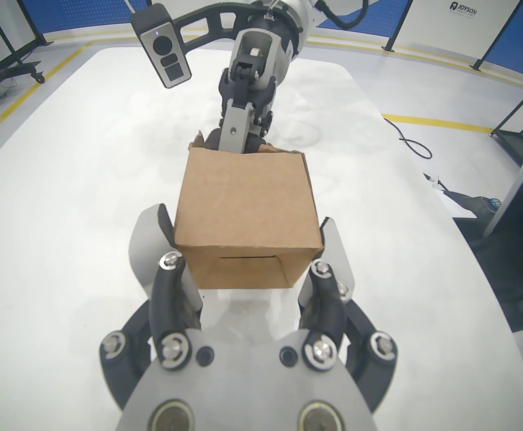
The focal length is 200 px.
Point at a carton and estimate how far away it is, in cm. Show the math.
Pixel: (245, 204)
Edges: (175, 218), (317, 218)
Span in pixels = 317 - 175 = 142 px
Actual span: about 7.5 cm
Distance = focal length * actual span / span in pixels = 200 * 7.5 / 142 = 10.6 cm
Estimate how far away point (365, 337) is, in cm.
7.0
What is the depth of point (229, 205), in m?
0.109
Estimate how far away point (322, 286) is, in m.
0.081
